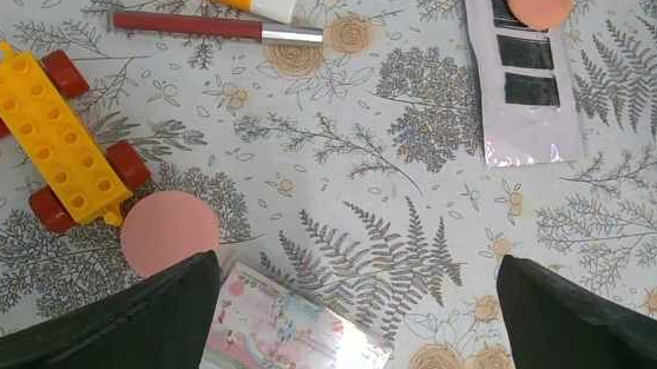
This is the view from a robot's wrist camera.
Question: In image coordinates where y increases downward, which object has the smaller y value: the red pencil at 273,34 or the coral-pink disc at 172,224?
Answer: the red pencil

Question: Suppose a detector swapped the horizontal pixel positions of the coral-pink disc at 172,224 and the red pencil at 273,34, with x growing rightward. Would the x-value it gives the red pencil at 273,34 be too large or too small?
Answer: too small

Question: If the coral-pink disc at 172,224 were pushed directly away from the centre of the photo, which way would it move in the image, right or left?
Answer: left

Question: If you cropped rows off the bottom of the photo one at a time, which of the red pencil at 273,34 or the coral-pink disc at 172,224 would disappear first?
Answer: the coral-pink disc

